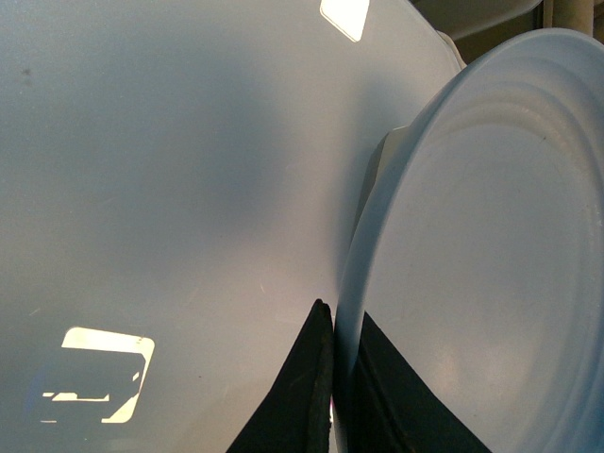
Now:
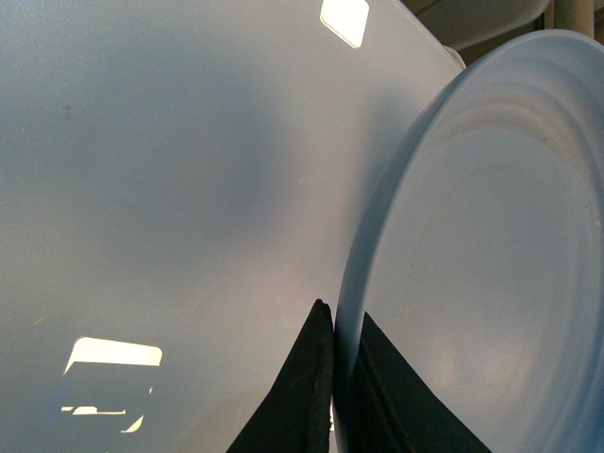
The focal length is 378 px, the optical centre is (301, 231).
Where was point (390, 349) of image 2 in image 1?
on the gripper
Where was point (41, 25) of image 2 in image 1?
out of view
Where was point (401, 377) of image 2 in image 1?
on the gripper
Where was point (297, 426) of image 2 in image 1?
on the gripper
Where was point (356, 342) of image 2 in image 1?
on the gripper
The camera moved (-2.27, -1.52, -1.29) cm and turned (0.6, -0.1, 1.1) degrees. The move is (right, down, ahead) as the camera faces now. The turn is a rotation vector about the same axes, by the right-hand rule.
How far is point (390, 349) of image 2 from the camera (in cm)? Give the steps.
Match in image 1: it moves with the camera, so can't triangulate
Depth by eye ≈ 7.8 cm
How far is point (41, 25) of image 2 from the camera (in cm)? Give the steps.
Match in image 1: out of view, so can't triangulate
Depth by eye ≈ 27.1 cm
